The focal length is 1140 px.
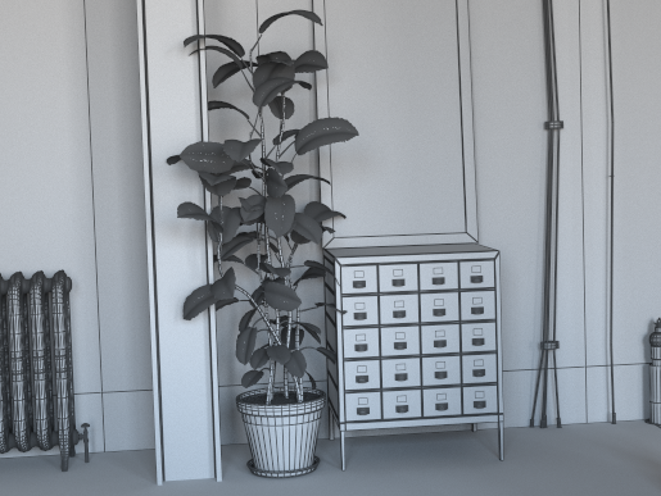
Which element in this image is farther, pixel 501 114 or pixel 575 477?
pixel 501 114

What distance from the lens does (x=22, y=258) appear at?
19.3 feet

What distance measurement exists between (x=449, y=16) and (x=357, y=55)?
1.76ft

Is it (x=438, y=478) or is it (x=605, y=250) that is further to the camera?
(x=605, y=250)

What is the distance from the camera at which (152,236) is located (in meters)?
5.23

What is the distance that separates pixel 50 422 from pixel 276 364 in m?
1.18

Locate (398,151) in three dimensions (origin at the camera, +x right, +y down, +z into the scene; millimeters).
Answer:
(355, -501, 5906)

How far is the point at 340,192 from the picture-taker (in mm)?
5876

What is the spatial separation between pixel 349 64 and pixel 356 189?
0.65 meters

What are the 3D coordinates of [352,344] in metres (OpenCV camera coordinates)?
(0.10, 0.45, 5.38)

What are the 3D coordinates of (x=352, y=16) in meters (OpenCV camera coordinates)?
(0.11, -1.21, 5.90)

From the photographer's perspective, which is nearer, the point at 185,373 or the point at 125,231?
the point at 185,373

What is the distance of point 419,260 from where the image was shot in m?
5.38

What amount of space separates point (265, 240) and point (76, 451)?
1593 mm

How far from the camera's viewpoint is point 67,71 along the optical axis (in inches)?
229

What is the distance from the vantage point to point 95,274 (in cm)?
592

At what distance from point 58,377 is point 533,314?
8.19 feet

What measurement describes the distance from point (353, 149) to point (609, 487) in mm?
2123

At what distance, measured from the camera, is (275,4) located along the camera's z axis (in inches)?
232

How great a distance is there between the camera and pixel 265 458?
210 inches

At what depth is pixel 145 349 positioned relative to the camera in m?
5.96
